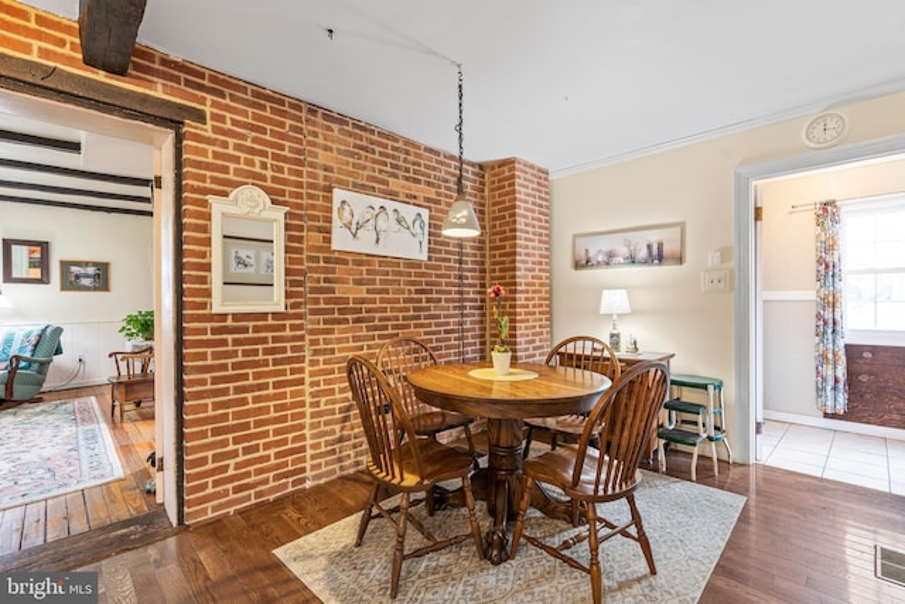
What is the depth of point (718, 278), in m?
3.156
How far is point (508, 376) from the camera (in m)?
2.307
